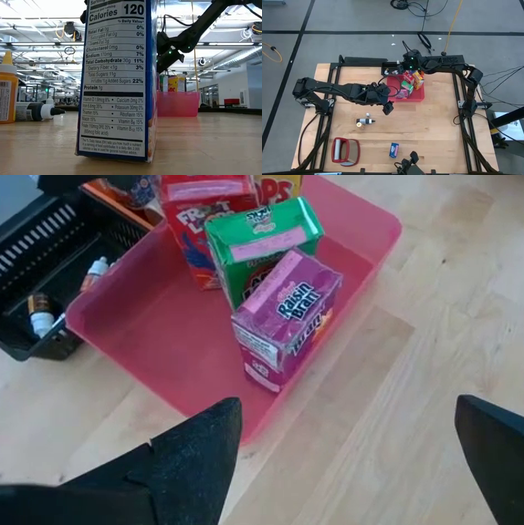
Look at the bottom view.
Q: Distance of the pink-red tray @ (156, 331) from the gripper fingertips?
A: around 29.5 centimeters
